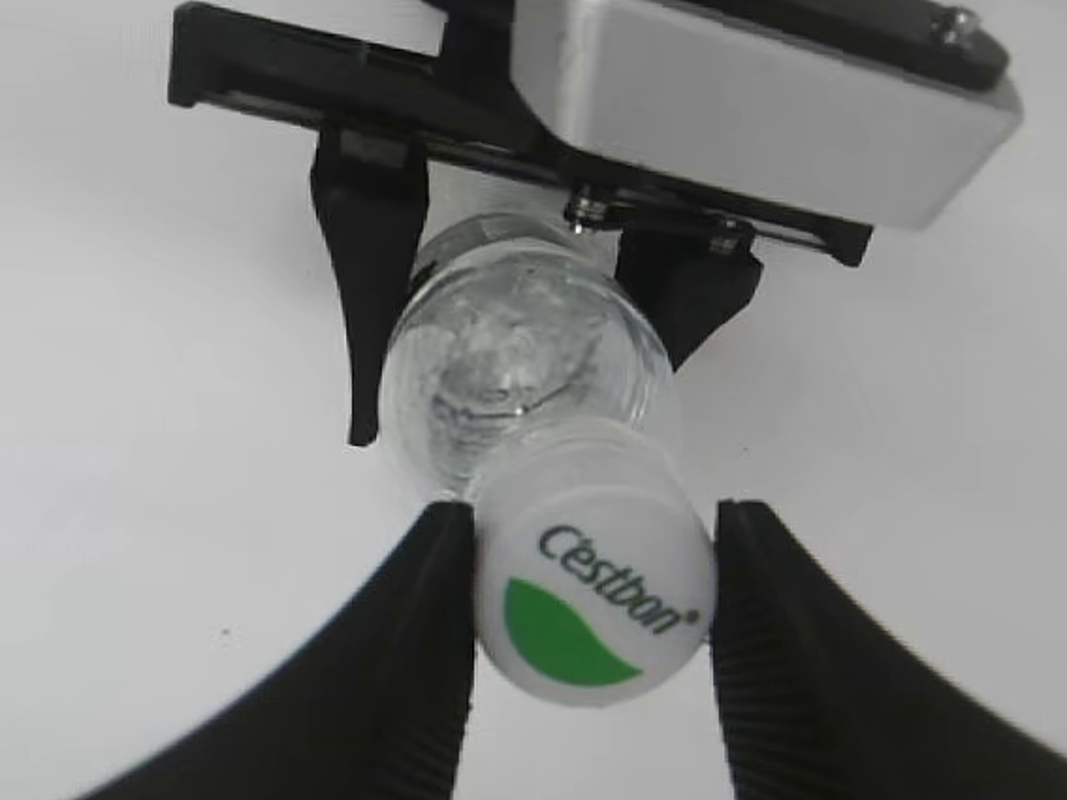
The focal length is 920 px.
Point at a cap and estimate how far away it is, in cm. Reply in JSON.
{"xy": [591, 599], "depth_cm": 11.7}
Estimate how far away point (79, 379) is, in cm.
27.7
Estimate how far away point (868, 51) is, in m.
0.135
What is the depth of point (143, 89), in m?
0.261
